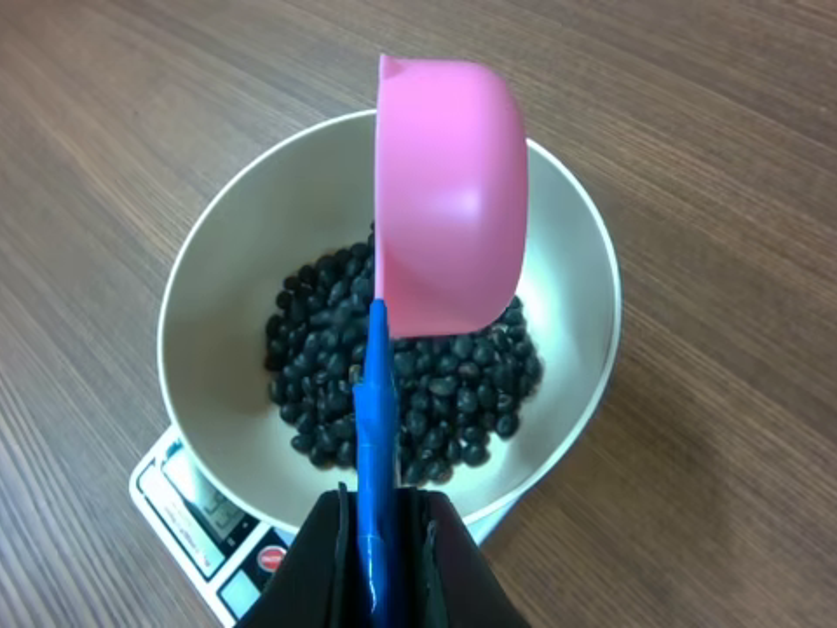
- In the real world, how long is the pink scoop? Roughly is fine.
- Looks like 66 mm.
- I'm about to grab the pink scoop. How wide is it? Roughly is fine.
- My estimate is 35 mm.
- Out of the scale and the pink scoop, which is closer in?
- The pink scoop, it seems.
